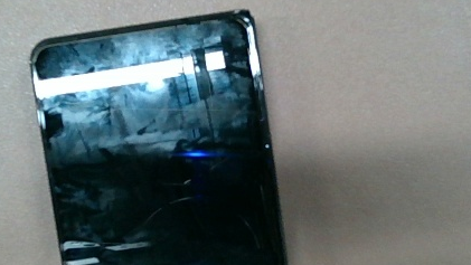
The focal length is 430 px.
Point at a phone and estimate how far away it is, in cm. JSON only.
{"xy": [153, 109], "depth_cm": 13.3}
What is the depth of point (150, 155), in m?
0.133
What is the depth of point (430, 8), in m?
0.144
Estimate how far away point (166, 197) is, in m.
0.134
